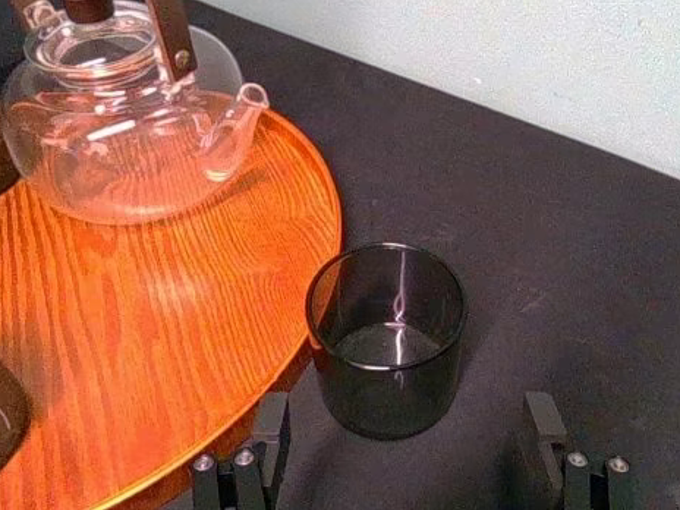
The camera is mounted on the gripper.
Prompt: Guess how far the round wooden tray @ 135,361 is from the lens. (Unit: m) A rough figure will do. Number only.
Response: 0.29

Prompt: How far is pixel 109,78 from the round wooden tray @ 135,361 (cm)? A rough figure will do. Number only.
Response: 15

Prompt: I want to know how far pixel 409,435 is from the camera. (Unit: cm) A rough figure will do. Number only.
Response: 25

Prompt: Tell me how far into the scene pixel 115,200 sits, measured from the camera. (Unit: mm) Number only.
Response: 326

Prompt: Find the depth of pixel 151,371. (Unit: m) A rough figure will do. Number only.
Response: 0.28

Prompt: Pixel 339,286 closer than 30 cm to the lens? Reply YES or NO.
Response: YES

